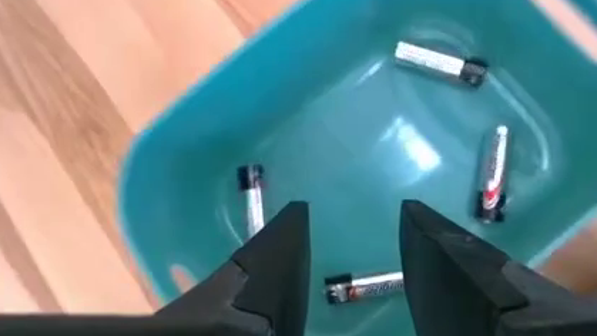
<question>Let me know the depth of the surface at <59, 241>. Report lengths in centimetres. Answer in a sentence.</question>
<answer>The surface at <59, 241> is at a depth of 27.6cm.</answer>
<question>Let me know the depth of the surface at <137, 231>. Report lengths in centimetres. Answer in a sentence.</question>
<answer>The surface at <137, 231> is at a depth of 18.8cm.</answer>
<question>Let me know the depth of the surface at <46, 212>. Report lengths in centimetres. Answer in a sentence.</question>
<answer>The surface at <46, 212> is at a depth of 28.0cm.</answer>
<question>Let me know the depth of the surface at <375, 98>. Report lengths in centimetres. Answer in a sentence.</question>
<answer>The surface at <375, 98> is at a depth of 25.8cm.</answer>
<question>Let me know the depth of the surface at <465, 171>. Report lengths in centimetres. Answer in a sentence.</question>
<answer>The surface at <465, 171> is at a depth of 24.7cm.</answer>
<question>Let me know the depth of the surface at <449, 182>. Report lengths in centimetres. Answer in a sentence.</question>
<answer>The surface at <449, 182> is at a depth of 24.7cm.</answer>
